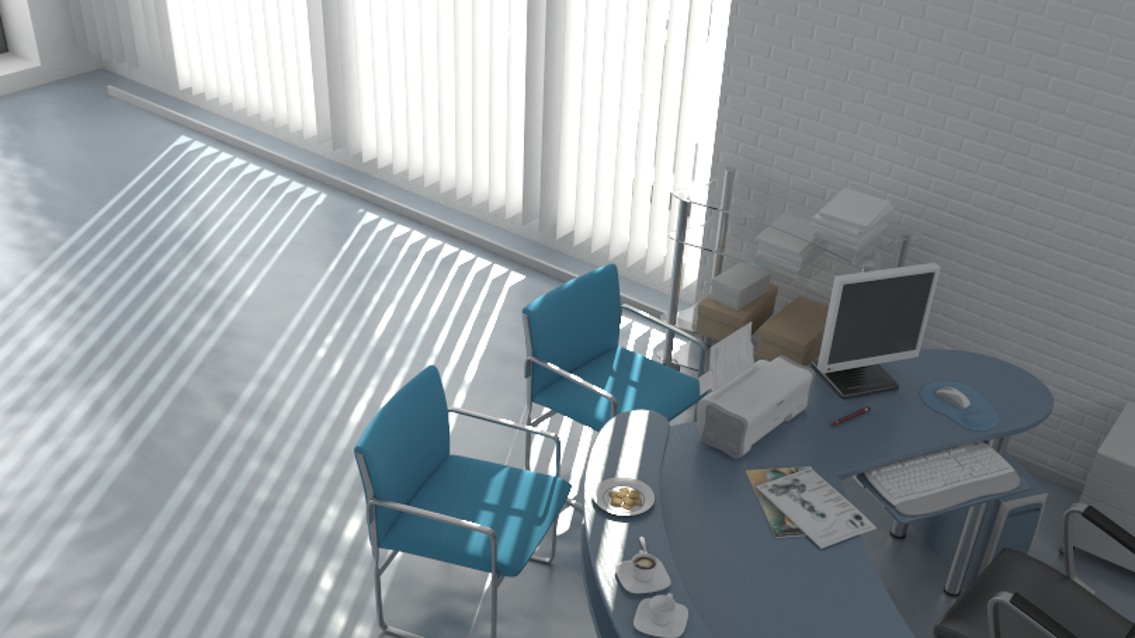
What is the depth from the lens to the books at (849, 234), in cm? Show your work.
Edge pixels: (811, 220), (885, 227)
Real size across the view ≈ 28.0 cm
Size in the image = √((885 − 811)² + (227 − 220)²) = 74 px
Focal length ≈ 1250 px
Distance = focal length × real size / size in the image = 1250 × 28.0 / 74 = 473.0 cm
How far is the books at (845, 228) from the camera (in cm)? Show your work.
Edge pixels: (812, 219), (885, 226)
Real size across the view ≈ 27.9 cm
Size in the image = √((885 − 812)² + (226 − 219)²) = 73 px
Distance = focal length × real size / size in the image = 1250 × 27.9 / 73 = 477.7 cm
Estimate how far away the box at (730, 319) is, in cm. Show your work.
Edge pixels: (695, 322), (774, 306)
Real size across the view ≈ 33.7 cm
Size in the image = √((774 − 695)² + (322 − 306)²) = 81 px
Distance = focal length × real size / size in the image = 1250 × 33.7 / 81 = 520.1 cm
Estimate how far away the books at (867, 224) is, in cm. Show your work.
Edge pixels: (815, 215), (887, 216)
Real size across the view ≈ 26.9 cm
Size in the image = √((887 − 815)² + (216 − 215)²) = 72 px
Distance = focal length × real size / size in the image = 1250 × 26.9 / 72 = 467.0 cm
